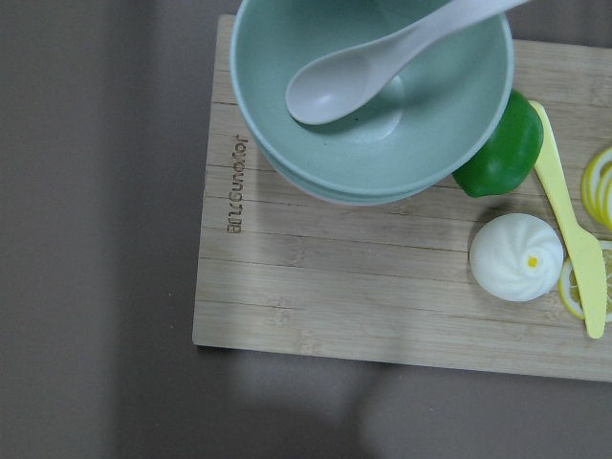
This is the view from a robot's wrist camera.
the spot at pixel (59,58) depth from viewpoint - 33.0 centimeters.
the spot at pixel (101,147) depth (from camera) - 33.1 centimeters.
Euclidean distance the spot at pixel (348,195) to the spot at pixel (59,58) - 26.1 centimeters.
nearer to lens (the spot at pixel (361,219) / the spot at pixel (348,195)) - The spot at pixel (348,195).
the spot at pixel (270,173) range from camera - 31.4 centimeters.
